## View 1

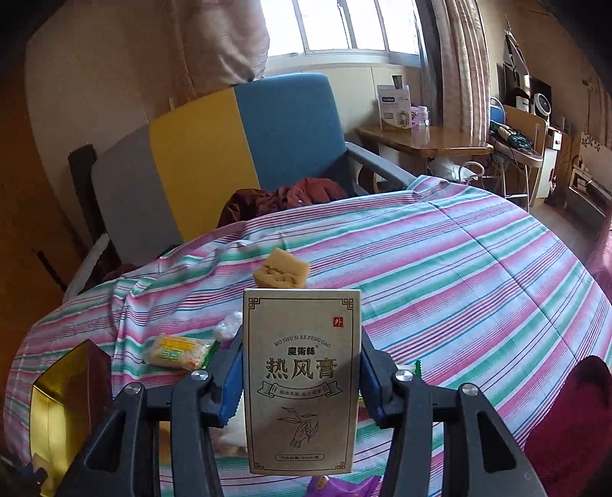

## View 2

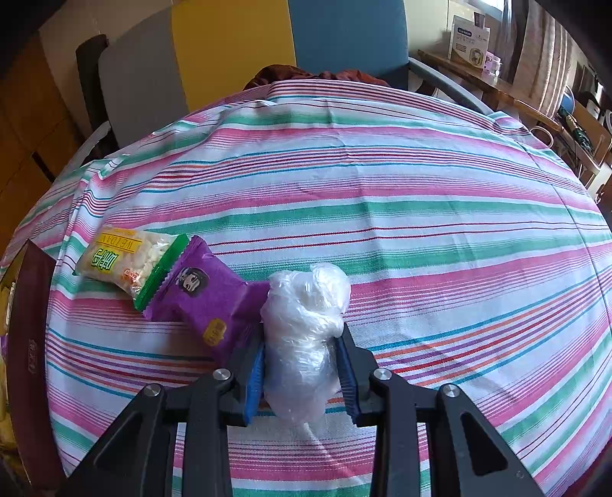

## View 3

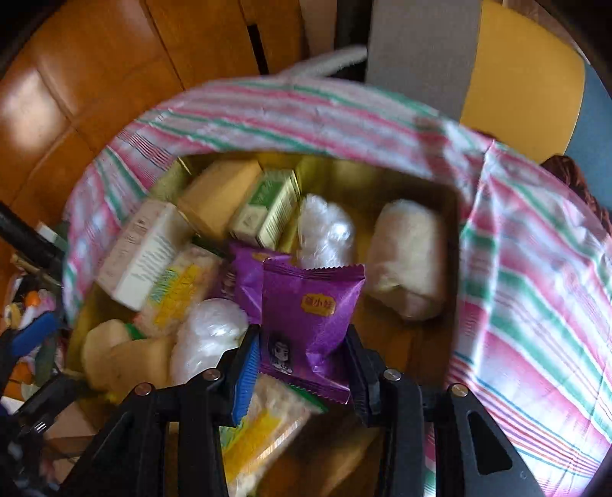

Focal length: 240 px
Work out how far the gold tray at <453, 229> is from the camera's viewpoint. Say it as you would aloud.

Thirteen centimetres

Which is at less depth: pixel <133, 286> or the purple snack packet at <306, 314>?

The purple snack packet at <306, 314>

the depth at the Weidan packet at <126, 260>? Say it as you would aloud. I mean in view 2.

Thirteen centimetres

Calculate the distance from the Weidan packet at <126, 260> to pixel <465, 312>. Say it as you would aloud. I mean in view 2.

Twenty-three centimetres

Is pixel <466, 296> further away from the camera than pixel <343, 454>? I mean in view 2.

Yep

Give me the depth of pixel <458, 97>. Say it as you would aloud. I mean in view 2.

Thirty-six centimetres

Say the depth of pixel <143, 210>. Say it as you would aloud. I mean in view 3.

Nineteen centimetres

